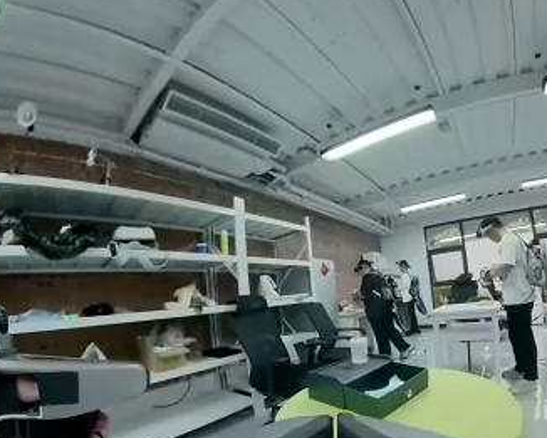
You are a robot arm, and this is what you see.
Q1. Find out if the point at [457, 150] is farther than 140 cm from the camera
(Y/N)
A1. Y.

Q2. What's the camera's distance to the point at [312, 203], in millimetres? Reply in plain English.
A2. Along the camera's viewing axis, the point at [312, 203] is 4199 mm out.

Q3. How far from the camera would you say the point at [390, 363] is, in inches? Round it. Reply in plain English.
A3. The depth of the point at [390, 363] is 26 in.

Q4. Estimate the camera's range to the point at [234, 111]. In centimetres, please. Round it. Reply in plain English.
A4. From the lens, the point at [234, 111] is about 281 cm away.

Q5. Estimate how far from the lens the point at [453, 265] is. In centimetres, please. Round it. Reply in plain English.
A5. Relative to the camera, the point at [453, 265] sits at a depth of 488 cm.

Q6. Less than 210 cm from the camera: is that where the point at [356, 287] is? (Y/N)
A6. N.

